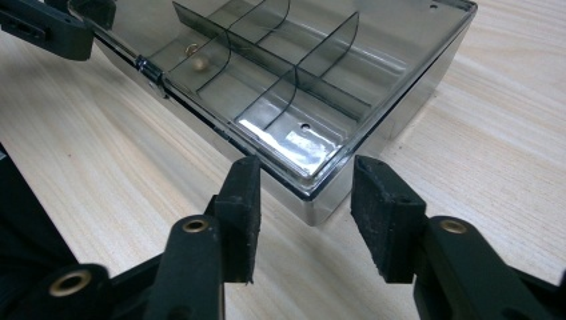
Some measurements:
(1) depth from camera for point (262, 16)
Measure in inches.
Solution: About 9.0 in.
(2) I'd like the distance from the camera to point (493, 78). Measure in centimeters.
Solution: Roughly 17.1 cm from the viewpoint.
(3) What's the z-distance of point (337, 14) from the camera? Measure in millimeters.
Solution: Somewhere near 194 mm.
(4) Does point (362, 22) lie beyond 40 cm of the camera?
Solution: No.
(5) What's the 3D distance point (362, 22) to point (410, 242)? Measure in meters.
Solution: Straight line: 0.155 m.
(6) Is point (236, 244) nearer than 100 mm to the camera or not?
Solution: Yes.
